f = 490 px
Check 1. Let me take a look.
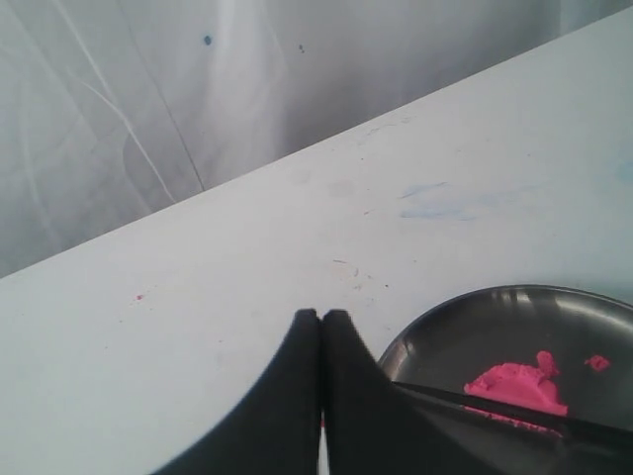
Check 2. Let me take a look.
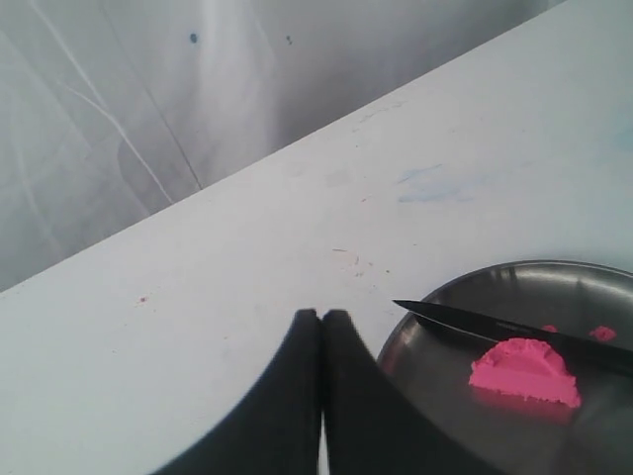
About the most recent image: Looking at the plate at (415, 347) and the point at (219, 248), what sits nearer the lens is the plate at (415, 347).
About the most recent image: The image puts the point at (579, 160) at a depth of 513 millimeters.
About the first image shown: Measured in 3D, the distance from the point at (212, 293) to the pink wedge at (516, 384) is 298 millimeters.
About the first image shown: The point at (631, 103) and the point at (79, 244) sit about 726 millimeters from each other.
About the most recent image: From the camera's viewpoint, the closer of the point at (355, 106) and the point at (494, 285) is the point at (494, 285).
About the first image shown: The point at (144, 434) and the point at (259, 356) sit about 108 millimeters from each other.
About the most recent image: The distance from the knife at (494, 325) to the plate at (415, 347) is 63 millimeters.
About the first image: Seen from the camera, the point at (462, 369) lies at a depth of 375 millimeters.
